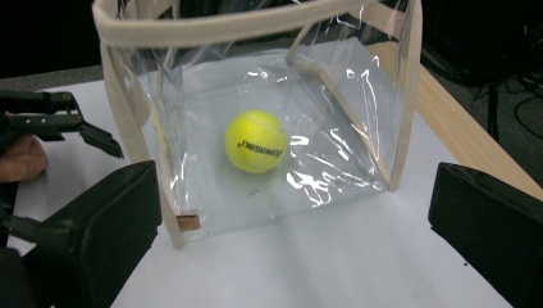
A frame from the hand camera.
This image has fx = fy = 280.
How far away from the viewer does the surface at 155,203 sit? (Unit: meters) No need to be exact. Approximately 0.08 m.
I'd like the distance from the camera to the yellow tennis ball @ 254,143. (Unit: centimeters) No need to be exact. It's 27 cm away.
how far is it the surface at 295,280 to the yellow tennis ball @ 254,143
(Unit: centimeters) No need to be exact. roughly 14 cm
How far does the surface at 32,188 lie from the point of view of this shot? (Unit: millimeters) Around 298 mm.
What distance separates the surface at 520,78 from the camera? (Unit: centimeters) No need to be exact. I'd estimate 144 cm.
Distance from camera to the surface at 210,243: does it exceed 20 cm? yes
